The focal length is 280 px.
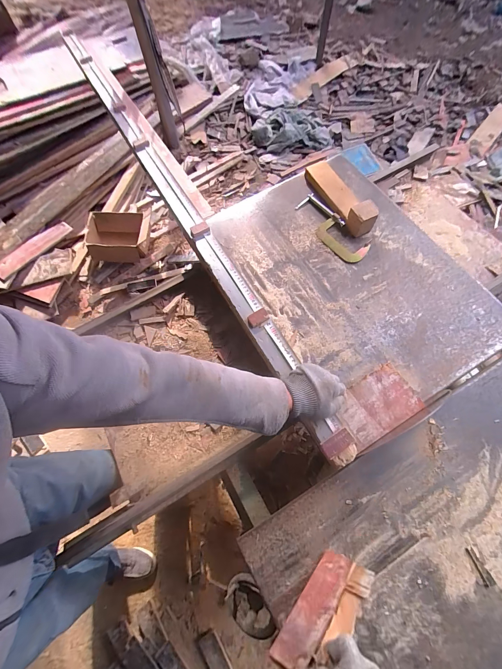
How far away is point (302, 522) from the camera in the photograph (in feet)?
1.769

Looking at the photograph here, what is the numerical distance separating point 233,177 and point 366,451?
69.65 inches

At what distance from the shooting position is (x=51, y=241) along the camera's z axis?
5.066 ft

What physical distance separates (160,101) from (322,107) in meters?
1.246

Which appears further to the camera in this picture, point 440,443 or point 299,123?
point 299,123

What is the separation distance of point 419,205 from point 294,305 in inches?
22.98

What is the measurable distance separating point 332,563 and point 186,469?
0.334 metres

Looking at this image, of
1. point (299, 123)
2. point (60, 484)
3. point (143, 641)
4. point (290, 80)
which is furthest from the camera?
point (290, 80)

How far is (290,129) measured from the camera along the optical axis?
73.16 inches

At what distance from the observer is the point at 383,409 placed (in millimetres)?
590

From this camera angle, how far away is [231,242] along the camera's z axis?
2.574ft

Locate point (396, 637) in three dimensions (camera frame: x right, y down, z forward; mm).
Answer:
(250, 520, 476)

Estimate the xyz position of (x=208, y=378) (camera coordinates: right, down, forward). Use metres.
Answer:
(-0.059, 0.060, 0.381)

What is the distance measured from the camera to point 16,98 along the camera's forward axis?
153.5cm

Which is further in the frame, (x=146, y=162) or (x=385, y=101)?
(x=385, y=101)

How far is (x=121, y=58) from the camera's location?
1570mm

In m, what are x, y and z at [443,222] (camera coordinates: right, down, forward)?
(0.603, -0.352, 0.871)

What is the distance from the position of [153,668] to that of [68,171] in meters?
2.284

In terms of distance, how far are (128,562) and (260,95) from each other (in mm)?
2792

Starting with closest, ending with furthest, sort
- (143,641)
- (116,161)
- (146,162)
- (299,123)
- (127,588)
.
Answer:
(146,162), (143,641), (127,588), (116,161), (299,123)

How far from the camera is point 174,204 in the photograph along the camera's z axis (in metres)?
0.766

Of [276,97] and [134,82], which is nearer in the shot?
[134,82]

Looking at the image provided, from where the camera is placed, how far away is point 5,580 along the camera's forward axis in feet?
1.235
